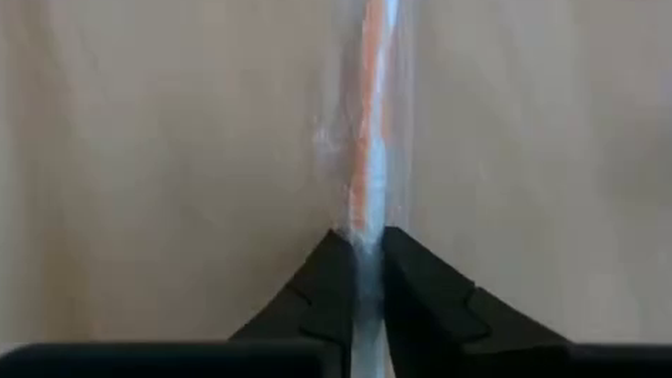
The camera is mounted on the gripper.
Operator: Kindly provide the distance between the point at [178, 3] and the orange wrapped toothbrush at [368, 125].
Robot: Approx. 5.0 centimetres.
Operator: Let me know the depth of the orange wrapped toothbrush at [368, 125].
Robot: Approx. 10.5 centimetres.
Operator: Need depth of the point at [580, 301] from the camera.
Robot: Approx. 13.0 centimetres.
Operator: If I'm looking through this camera, how far away is the point at [145, 286]?
Robot: Approx. 9.3 centimetres.
